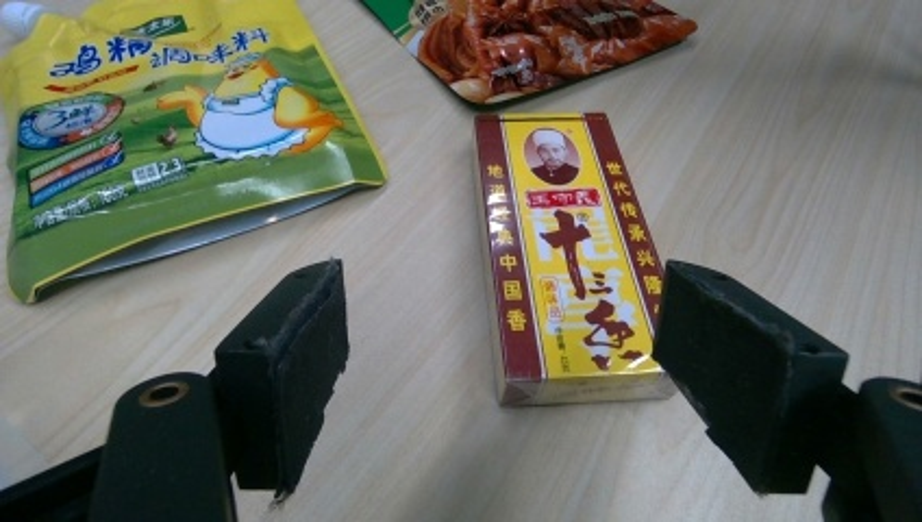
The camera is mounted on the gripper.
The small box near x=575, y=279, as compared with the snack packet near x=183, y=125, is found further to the right in the image.
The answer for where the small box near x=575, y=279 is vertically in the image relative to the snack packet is down.
